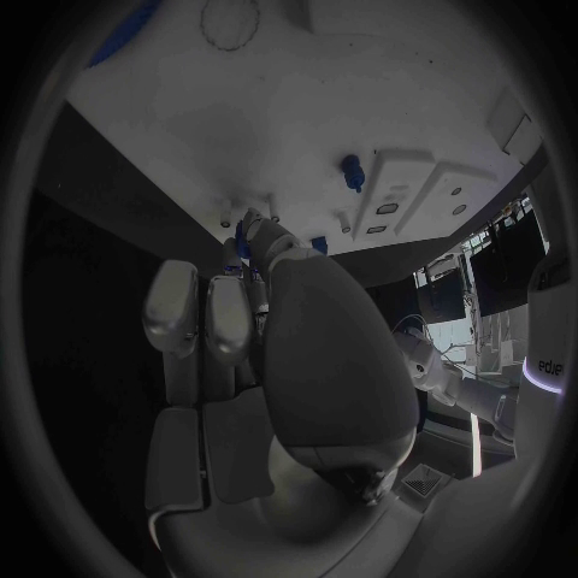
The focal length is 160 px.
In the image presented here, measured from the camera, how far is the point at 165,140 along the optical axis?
2.44 inches

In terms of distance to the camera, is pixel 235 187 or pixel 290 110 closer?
pixel 290 110

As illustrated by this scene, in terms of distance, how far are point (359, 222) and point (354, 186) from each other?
2.85 inches

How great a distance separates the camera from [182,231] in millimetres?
148

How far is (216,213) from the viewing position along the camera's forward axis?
0.13 m

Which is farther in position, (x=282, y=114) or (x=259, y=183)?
(x=259, y=183)

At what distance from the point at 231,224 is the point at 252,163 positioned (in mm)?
67

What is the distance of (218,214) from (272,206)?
52mm

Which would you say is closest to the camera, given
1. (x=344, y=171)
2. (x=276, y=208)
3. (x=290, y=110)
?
(x=290, y=110)

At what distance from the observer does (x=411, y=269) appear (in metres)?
0.42

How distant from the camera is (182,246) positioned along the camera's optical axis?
172 mm

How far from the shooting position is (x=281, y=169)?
101mm

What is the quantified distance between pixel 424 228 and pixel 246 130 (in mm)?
255

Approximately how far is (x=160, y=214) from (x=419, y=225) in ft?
1.02

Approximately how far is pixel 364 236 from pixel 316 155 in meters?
0.13

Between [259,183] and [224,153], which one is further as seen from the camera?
[259,183]

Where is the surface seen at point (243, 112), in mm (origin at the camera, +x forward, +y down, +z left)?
(63, -73, 22)

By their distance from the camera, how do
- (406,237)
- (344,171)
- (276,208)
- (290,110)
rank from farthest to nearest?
1. (406,237)
2. (276,208)
3. (344,171)
4. (290,110)

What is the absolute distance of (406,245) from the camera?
0.815 feet

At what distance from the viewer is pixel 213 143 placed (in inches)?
2.95

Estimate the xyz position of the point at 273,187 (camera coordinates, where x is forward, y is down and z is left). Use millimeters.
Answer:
(116, -63, 9)

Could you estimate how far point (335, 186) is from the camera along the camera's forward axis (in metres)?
0.12

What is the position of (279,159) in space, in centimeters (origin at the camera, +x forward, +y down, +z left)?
(9.4, -6.9, 0.4)
